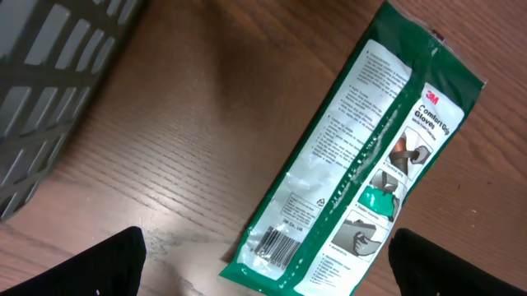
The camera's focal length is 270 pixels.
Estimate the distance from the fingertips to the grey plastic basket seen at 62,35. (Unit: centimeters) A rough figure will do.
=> about 12 cm
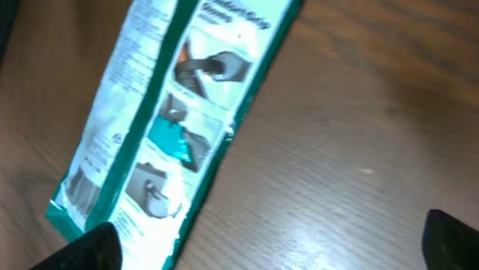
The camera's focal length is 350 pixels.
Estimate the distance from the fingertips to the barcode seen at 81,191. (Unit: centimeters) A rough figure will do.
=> about 24 cm
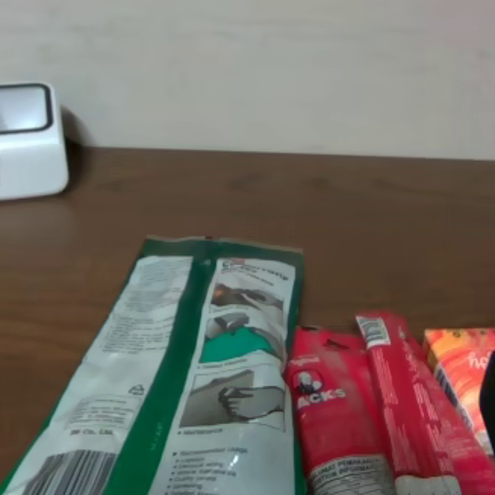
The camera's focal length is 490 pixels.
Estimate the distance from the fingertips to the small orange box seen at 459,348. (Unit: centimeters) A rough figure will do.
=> about 25 cm
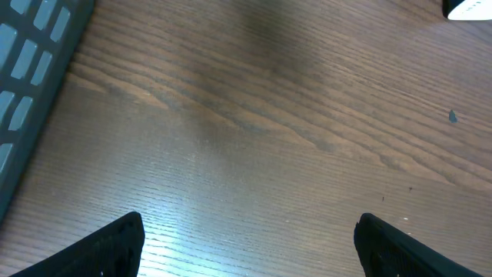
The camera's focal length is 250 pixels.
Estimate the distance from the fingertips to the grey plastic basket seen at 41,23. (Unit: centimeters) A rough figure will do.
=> about 19 cm
